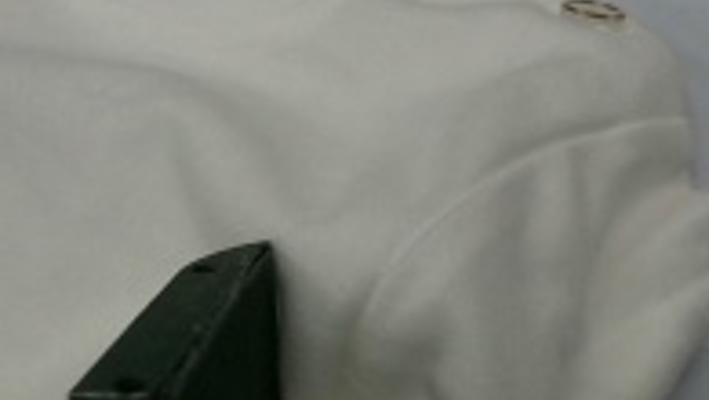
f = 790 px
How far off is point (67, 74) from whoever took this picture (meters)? The camera is 0.129 m from point (67, 74).
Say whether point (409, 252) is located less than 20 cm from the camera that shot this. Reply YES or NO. YES
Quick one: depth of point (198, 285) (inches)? 3.3 in from the camera.
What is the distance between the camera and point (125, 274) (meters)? 0.099 m.
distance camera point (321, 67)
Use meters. Around 0.127 m.
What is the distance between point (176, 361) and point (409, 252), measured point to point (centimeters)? Somewhere around 2.7 cm.
